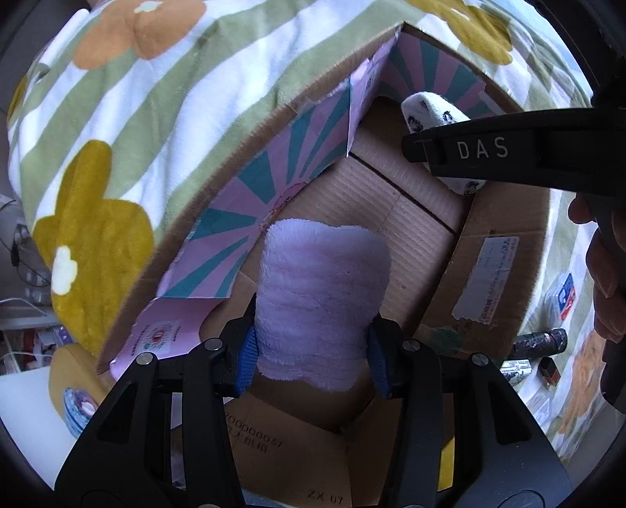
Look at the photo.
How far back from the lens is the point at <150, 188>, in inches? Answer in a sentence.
The camera is separated from the point at <150, 188> by 7.9 in.
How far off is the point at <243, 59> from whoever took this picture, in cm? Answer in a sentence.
The range from the camera to the point at <243, 59> is 20.3 cm.
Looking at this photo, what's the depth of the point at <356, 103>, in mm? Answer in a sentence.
The depth of the point at <356, 103> is 146 mm.
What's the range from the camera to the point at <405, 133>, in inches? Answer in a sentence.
The z-distance from the camera to the point at <405, 133> is 8.0 in.
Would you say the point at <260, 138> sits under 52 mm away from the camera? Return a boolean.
False
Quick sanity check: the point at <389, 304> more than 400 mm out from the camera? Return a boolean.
False
